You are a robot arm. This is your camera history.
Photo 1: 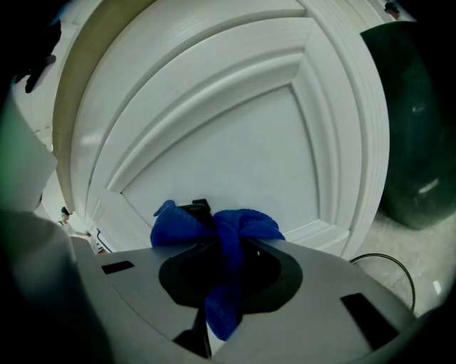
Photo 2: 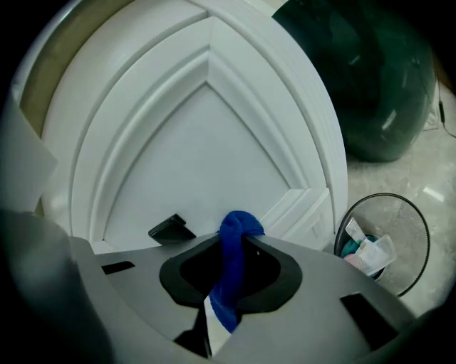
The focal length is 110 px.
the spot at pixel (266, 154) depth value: 86mm
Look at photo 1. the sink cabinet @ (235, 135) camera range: 65mm
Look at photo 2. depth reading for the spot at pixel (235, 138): 76mm
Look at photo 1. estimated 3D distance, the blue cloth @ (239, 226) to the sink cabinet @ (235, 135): 78mm
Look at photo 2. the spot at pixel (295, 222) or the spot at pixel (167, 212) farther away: the spot at pixel (295, 222)
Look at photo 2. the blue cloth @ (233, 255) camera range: 89mm
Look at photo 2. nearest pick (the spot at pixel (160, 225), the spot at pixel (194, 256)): the spot at pixel (194, 256)
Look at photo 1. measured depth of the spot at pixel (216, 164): 74mm
